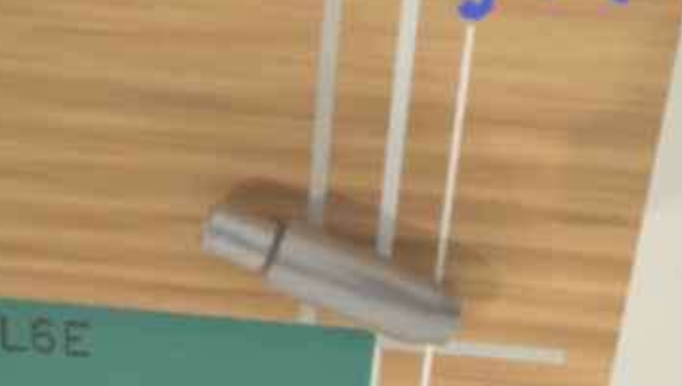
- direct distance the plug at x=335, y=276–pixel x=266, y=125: 30 mm
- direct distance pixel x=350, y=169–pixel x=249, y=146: 19 mm
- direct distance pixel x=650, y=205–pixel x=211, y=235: 80 mm
